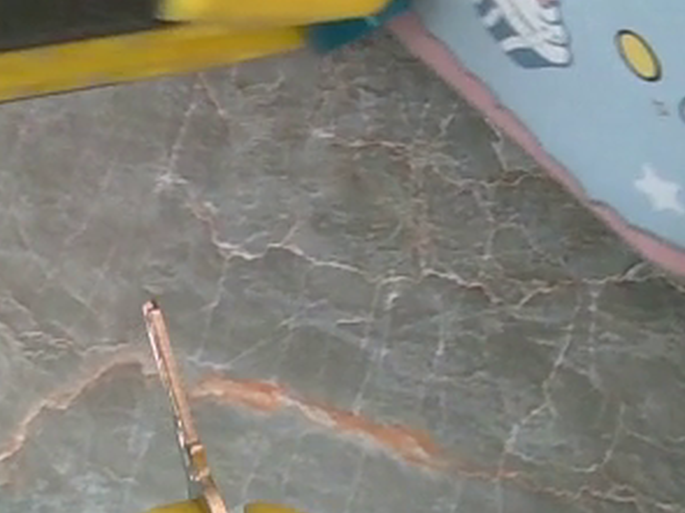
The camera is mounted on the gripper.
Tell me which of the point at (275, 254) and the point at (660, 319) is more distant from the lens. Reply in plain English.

As for the point at (275, 254) and the point at (660, 319), the farther away is the point at (275, 254).

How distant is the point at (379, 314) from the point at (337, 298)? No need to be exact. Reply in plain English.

The Euclidean distance from the point at (337, 298) to the point at (379, 314) measures 1 cm.

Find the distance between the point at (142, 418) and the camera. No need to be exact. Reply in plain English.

The point at (142, 418) is at a depth of 19 cm.

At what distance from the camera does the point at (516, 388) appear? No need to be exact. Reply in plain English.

The picture puts the point at (516, 388) at a depth of 17 cm.

